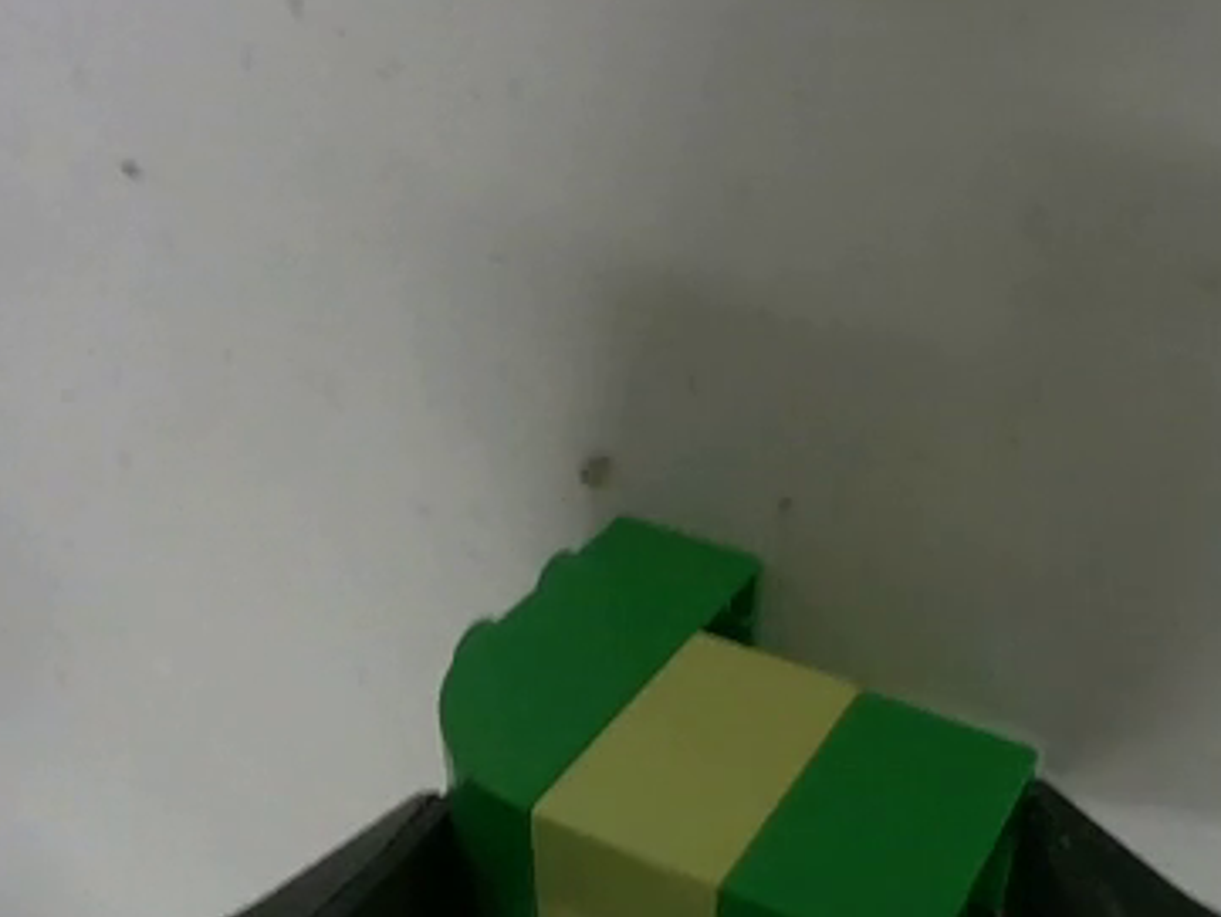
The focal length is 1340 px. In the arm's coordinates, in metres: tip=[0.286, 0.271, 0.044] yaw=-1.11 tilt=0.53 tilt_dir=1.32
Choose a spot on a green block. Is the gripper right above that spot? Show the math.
Green block: pixel (864, 895)
Going straight down, the gripper lands at: (737, 815)
Error right in the picture ≈ 0.024 m
Error up in the picture ≈ 0.016 m (as if seen from straight overhead; perspective puts the point's pixel below the landing spot)
Picture right, in the arm's axes = (cos(yaw), sin(yaw)) = (cos(-1.11), sin(-1.11)) = (0.445, -0.896)
Picture up, in the arm's axes = (-sin(yaw), cos(yaw)) = (0.896, 0.445)
Move = error right × picture right + error up × picture up = 0.024 × (0.445, -0.896) + 0.016 × (0.896, 0.445) = (0.025, -0.014) m
New position = tip + move = (0.286, 0.271) + (0.025, -0.014) = (0.311, 0.257) m
Length of the move = √(0.025² + (-0.014)²) = 0.029 m
Lined up (within 0.02 m)? 0.029 ≥ 0.02, so no
